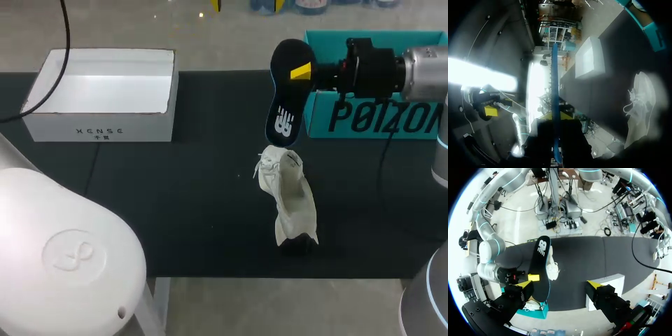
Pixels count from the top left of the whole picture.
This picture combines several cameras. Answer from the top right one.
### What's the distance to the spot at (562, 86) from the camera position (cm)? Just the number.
226.3

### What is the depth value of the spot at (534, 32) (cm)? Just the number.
413.9

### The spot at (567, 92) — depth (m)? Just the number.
1.509

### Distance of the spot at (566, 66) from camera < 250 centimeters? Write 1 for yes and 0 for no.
0

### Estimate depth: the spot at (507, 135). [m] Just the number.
2.341

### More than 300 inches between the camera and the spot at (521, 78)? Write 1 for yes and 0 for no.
0

